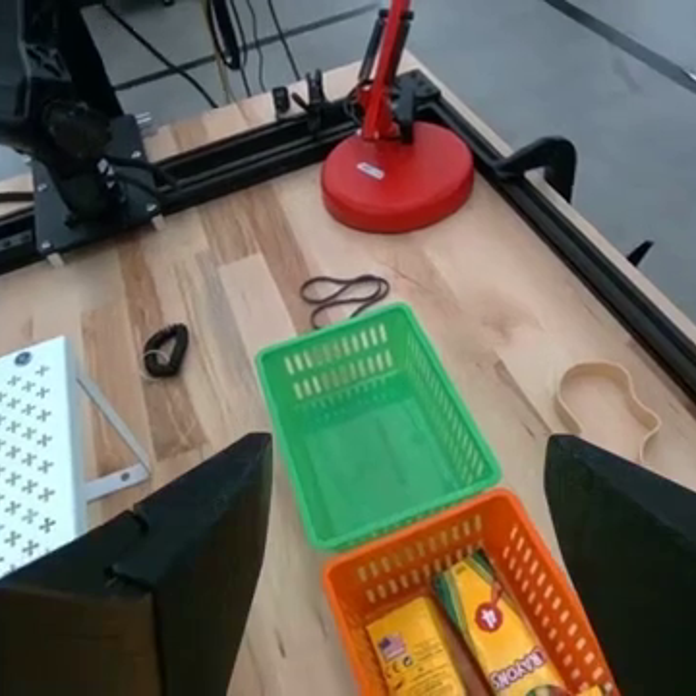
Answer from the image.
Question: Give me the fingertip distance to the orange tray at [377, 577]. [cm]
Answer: 26.4 cm.

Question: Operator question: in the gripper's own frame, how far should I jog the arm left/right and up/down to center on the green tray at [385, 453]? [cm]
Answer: Right by 1.3 cm / down by 16.3 cm.

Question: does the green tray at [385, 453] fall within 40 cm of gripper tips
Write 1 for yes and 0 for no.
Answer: 1

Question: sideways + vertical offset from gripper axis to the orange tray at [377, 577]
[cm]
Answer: Right by 0.4 cm / down by 18.5 cm.

